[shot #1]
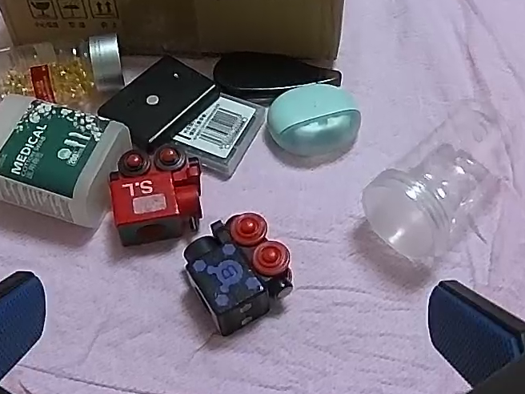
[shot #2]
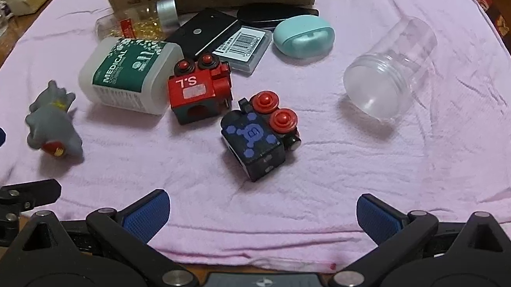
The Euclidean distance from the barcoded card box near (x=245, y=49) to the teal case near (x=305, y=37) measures 5.6 cm.
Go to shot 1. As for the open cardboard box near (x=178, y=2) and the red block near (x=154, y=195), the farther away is the open cardboard box.
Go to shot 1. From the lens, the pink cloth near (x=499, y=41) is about 42.3 cm away.
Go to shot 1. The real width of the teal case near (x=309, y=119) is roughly 5.9 cm.
